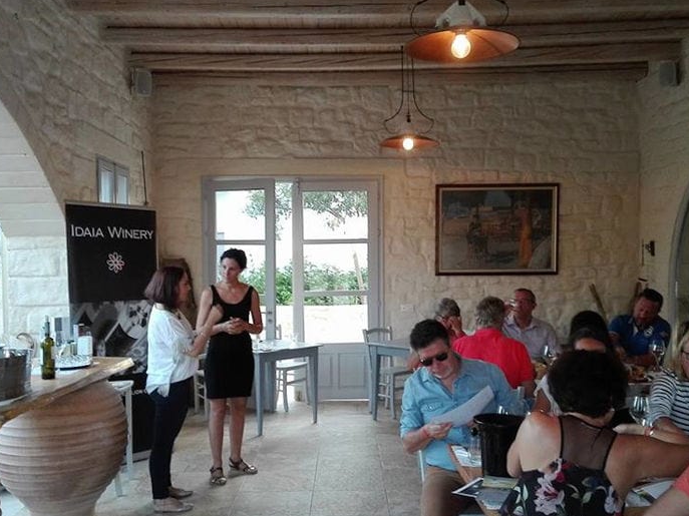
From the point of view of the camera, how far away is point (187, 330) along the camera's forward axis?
4.23 m

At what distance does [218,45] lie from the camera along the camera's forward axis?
19.5 ft

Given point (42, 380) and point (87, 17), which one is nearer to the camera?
point (42, 380)

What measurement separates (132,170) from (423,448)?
454cm

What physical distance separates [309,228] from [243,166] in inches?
37.9

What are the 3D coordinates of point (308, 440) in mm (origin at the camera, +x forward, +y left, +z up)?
(5735, 311, -1577)

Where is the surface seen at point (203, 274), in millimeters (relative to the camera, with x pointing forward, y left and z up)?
(7204, 1513, -175)

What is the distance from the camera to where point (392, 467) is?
496 cm

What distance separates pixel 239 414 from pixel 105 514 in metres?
1.09

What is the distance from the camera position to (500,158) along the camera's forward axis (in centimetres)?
722

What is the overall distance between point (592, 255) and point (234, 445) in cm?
446

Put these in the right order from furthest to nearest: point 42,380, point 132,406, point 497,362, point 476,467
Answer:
point 132,406
point 497,362
point 42,380
point 476,467

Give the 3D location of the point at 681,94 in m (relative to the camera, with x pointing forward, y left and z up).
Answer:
(6.29, -3.16, 1.53)

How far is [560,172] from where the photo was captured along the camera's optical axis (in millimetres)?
7218

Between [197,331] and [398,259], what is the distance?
125 inches

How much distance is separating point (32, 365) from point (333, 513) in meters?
1.94

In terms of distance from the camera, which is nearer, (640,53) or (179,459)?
(179,459)

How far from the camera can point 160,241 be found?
23.5ft

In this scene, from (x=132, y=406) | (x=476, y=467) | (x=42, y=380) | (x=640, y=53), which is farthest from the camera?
(x=640, y=53)

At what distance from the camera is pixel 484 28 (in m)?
3.16

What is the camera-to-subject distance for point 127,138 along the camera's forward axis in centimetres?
628

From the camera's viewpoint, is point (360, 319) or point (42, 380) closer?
point (42, 380)

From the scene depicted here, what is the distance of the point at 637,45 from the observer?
6.18m
